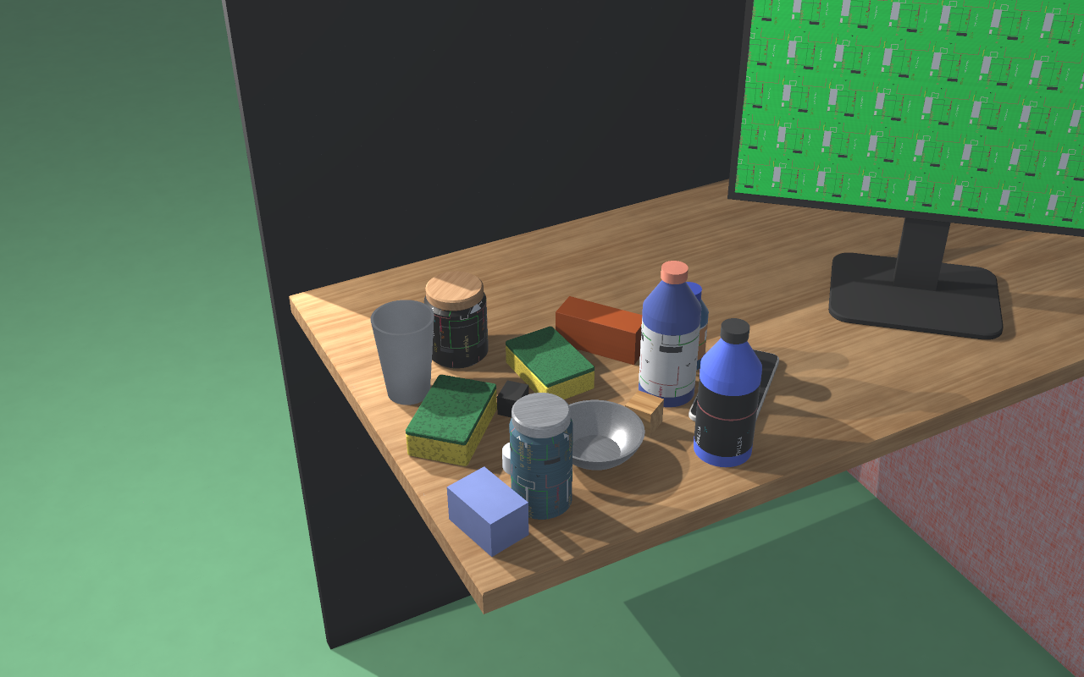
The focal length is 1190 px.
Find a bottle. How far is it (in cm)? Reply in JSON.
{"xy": [670, 338], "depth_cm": 134.8}
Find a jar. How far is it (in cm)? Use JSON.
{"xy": [542, 454], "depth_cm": 119.1}
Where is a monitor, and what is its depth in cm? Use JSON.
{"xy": [915, 137], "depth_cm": 146.8}
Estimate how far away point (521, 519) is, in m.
1.211
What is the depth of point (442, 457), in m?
1.321
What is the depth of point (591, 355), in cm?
149.4
